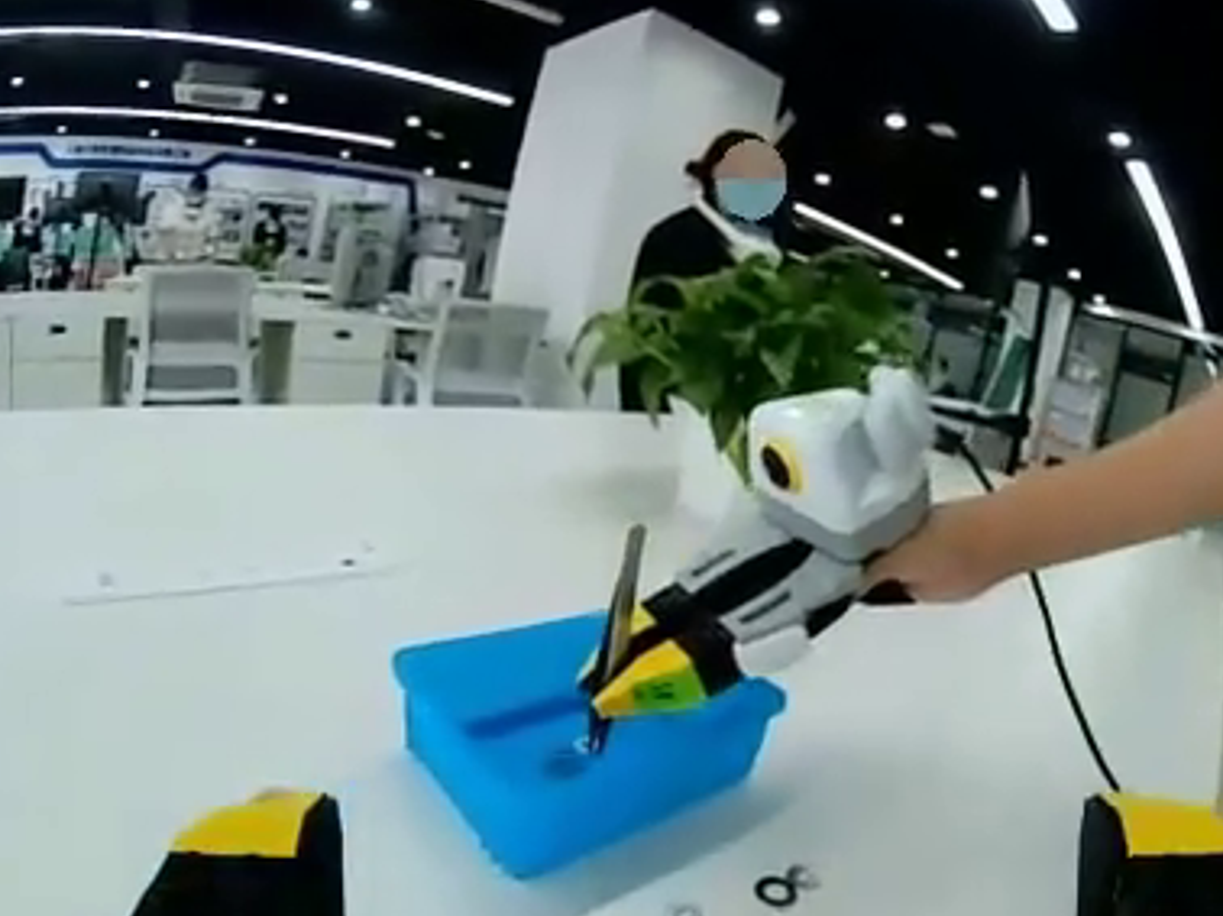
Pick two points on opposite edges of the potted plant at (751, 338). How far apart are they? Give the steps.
Actual size ≈ 31.0 cm
Endpoints: (652, 412), (860, 258)
Size in the image = √((860 − 652)² + (412 − 258)²) = 259 px
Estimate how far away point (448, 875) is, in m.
0.234
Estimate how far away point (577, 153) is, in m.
3.287
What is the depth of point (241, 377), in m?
2.058
